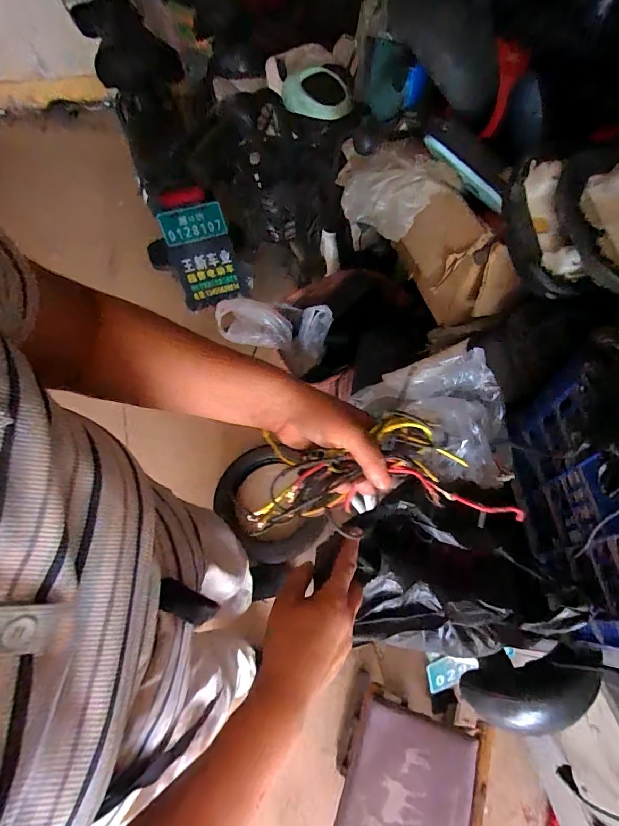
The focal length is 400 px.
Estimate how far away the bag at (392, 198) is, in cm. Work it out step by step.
Opposite edges: (413, 148), (349, 223)
Physical size ≈ 15.9 cm
Apparent size = √((413 − 349)² + (223 − 148)²) = 99 px
Distance from the camera = focal length × physical size / apparent size = 400 × 15.9 / 99 = 64.2 cm
